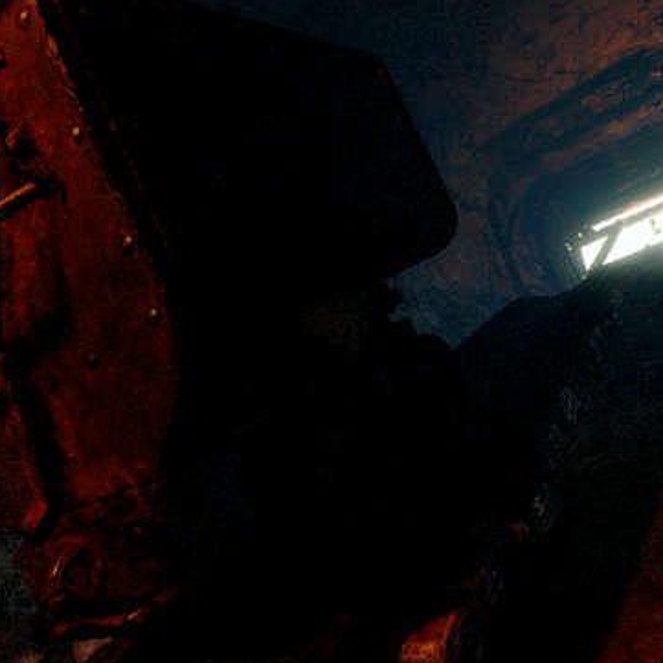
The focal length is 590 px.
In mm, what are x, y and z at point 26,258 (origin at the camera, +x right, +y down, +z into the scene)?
(-604, -153, 1132)

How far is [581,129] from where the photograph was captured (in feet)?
31.5

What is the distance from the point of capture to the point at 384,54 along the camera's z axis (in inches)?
300

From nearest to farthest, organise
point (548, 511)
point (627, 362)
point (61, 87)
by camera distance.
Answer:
point (61, 87), point (548, 511), point (627, 362)

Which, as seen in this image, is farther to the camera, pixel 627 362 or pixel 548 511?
pixel 627 362

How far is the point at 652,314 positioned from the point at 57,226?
149 inches

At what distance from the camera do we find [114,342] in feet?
3.48

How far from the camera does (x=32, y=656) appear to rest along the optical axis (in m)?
3.04

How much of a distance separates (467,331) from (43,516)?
9.19 meters

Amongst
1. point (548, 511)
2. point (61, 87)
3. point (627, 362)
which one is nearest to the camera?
point (61, 87)

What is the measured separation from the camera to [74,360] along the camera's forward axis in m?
1.13

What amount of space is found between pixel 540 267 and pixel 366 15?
8.42m

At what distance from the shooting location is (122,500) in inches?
46.3

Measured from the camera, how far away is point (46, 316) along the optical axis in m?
1.15

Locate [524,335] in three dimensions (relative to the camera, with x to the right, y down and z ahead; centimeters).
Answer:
(122, -1, 383)

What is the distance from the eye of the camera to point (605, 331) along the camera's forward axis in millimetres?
3214

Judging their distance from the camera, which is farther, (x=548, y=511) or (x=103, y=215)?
(x=548, y=511)

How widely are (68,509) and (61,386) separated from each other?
0.91 feet

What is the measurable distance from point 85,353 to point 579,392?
3064 mm

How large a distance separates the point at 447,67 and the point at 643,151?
217 inches

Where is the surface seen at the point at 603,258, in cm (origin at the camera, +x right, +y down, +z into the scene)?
(743, -215, 1624)

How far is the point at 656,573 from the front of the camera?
1525 millimetres
